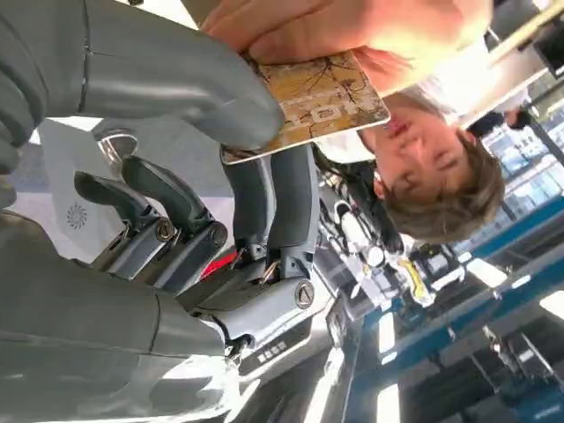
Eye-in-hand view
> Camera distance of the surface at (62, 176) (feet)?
4.6ft.
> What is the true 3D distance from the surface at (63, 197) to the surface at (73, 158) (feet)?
0.5ft.
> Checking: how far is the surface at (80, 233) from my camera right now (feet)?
4.5ft.
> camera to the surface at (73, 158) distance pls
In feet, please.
4.7ft.
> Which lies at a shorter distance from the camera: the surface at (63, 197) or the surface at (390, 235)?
The surface at (63, 197).
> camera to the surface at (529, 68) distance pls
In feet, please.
8.4ft.
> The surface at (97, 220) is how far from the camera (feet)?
4.5ft.
